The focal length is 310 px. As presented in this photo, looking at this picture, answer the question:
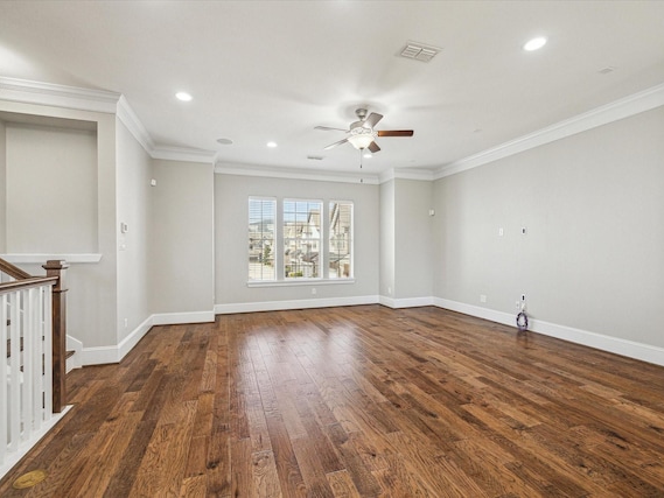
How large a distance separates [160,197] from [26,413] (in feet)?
12.1

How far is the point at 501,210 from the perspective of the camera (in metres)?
5.17

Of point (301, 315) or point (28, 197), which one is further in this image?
point (301, 315)

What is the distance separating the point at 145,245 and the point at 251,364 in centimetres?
267

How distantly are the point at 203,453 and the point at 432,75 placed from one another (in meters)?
3.55

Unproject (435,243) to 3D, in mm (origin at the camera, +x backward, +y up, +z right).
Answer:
(-6629, 123, 2181)

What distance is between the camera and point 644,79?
3171 millimetres

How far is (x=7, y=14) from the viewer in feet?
6.64

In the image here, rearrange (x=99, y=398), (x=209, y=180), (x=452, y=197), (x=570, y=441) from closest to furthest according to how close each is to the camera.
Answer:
(x=570, y=441) < (x=99, y=398) < (x=209, y=180) < (x=452, y=197)

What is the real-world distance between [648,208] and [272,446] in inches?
174

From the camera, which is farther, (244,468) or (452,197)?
(452,197)

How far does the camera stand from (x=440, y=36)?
2.42m

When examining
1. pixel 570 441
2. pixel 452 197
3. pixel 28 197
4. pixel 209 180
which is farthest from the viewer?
pixel 452 197

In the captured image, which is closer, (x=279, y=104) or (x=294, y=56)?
(x=294, y=56)

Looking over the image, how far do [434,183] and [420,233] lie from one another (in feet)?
3.71

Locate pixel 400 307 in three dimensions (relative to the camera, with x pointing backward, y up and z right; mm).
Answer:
(-6356, -1194, 1390)

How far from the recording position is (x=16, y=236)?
3062 mm

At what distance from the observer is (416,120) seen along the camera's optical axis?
402cm

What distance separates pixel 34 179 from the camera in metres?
3.12

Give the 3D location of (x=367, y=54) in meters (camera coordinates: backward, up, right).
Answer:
(-2.61, 1.64, 0.29)

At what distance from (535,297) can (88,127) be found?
6.16 meters

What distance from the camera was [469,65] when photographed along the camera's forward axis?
9.26ft

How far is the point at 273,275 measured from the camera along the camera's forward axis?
616cm
